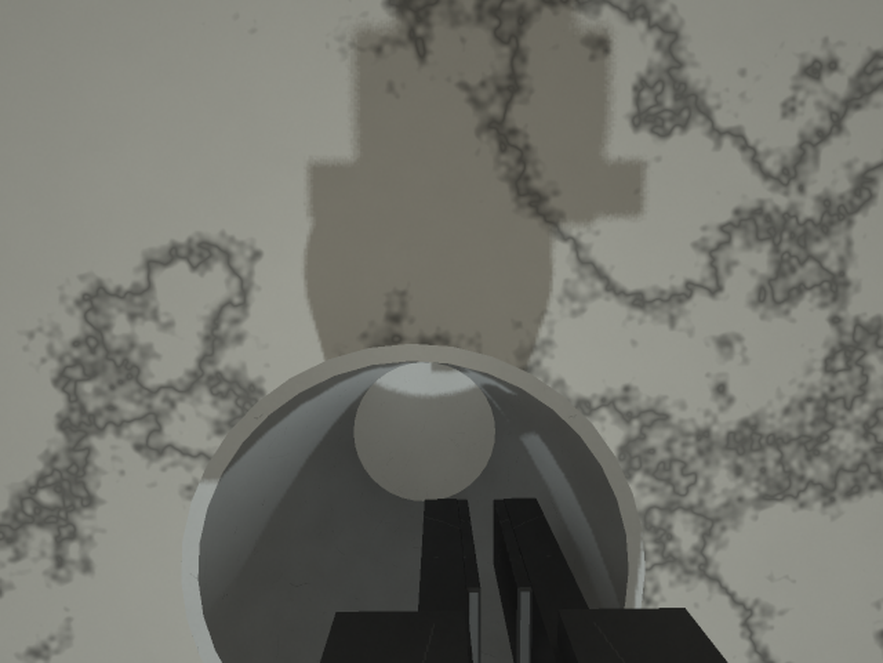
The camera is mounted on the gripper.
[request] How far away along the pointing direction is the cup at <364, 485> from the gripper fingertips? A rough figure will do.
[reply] 5 centimeters ahead.
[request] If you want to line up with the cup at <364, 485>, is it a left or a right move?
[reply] Easy: left.
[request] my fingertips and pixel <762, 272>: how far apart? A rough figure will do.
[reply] 14 centimeters, roughly.
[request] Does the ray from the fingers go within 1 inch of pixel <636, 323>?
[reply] no
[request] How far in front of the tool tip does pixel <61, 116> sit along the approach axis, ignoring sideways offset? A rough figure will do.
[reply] About 7 centimeters.
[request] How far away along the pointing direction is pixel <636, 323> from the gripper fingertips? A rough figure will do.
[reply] 7 centimeters or so.
